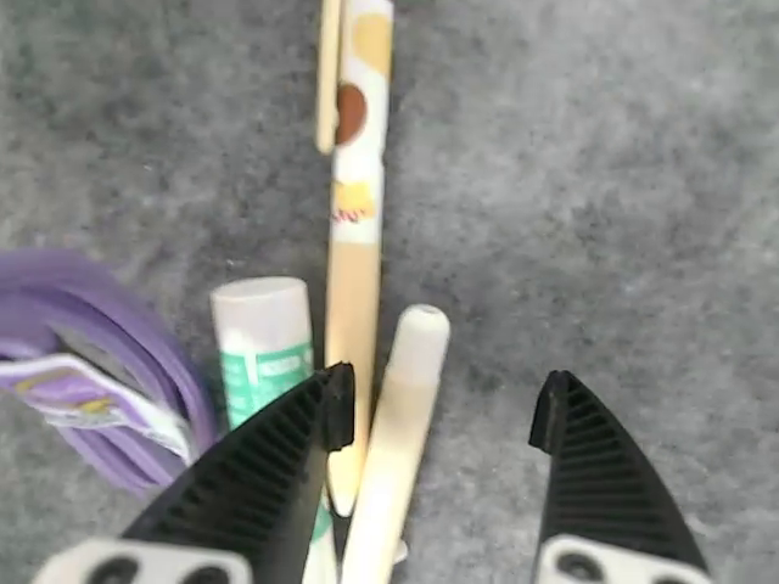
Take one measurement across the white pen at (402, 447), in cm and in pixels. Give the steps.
True size ≈ 1.3 cm
Edge pixels: (369, 440), (422, 452)
Size in the image = √((422 − 369)² + (452 − 440)²) = 54 px
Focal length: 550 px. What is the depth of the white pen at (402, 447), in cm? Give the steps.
Depth = focal length × true size / size in the image = 550 × 1.3 / 54 = 13.2 cm
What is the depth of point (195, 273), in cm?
13.3
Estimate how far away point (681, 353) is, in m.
0.130
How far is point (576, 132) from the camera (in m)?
0.123
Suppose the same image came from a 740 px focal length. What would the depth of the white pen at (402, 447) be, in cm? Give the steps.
Depth = focal length × true size / size in the image = 740 × 1.3 / 54 = 17.8 cm
